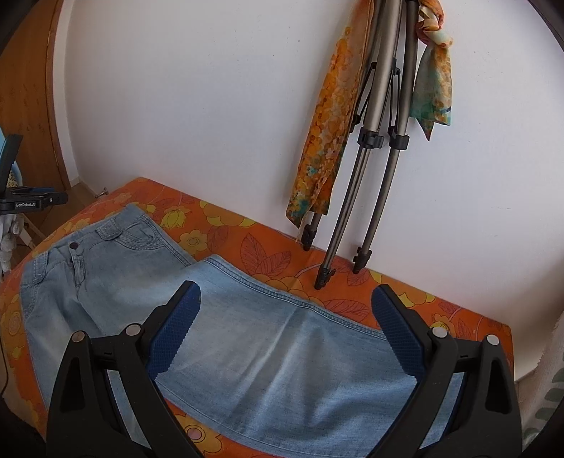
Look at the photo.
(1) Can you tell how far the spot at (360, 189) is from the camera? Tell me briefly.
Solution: That's 324 millimetres.
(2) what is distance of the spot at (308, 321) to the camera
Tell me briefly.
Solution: Close to 299 millimetres.
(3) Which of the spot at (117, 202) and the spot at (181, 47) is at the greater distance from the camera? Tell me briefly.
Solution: The spot at (117, 202) is the farther one.
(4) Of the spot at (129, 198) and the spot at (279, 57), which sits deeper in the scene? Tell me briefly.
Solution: The spot at (129, 198), it's more distant.
